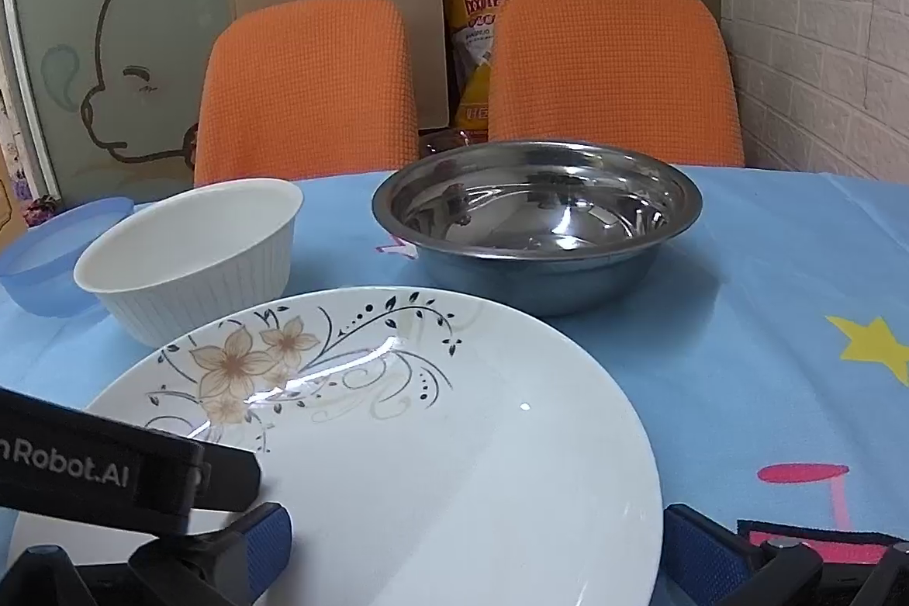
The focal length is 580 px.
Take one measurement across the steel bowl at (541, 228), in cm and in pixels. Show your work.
Actual span ~ 11.5 cm
Edges: (385, 229), (686, 229)
Span in pixels = 686 - 385 = 301 px
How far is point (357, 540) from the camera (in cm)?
15.6
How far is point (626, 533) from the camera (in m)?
0.117
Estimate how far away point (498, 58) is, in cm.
73.2
